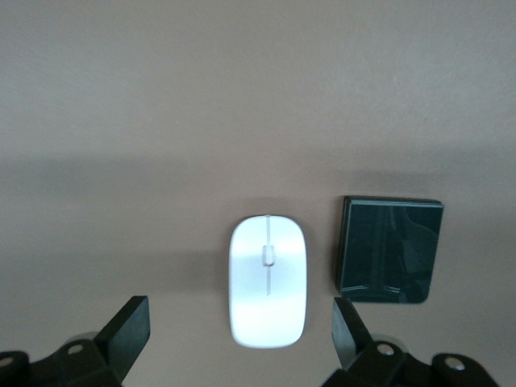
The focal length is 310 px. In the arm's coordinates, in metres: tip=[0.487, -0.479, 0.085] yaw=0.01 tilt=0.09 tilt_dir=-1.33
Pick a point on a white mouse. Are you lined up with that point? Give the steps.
White mouse: pixel (268, 280)
Going straight down, the gripper lands at: (244, 267)
Error right in the image ≈ 0.017 m
Error up in the image ≈ -0.010 m
Image right, in the arm's axes = (cos(yaw), sin(yaw)) = (cos(0.01), sin(0.01)) = (1.000, 0.010)
Image up, in the arm's axes = (-sin(yaw), cos(yaw)) = (-0.010, 1.000)
Move = error right × image right + error up × image up = 0.017 × (1.000, 0.010) + (-0.010) × (-0.010, 1.000) = (0.017, -0.010) m
Goal = tip + move = (0.487, -0.479) + (0.017, -0.010) = (0.504, -0.489) m
Length of the move = √(0.017² + (-0.010)²) = 0.01972 m
Lined up (within 0.02 m)? 0.01972 < 0.02, so yes
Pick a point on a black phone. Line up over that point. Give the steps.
Black phone: pixel (390, 249)
Going straight down, the gripper lands at: (244, 267)
Error right in the image ≈ 0.108 m
Error up in the image ≈ 0.008 m
Image right, in the arm's axes = (cos(yaw), sin(yaw)) = (cos(0.01), sin(0.01)) = (1.000, 0.010)
Image up, in the arm's axes = (-sin(yaw), cos(yaw)) = (-0.010, 1.000)
Move = error right × image right + error up × image up = 0.108 × (1.000, 0.010) + 0.008 × (-0.010, 1.000) = (0.108, 0.009) m
Goal = tip + move = (0.487, -0.479) + (0.108, 0.009) = (0.595, -0.470) m
Length of the move = √(0.108² + 0.009²) = 0.108 m
Lined up to begin with (within 0.02 m)? 0.108 ≥ 0.02, so no
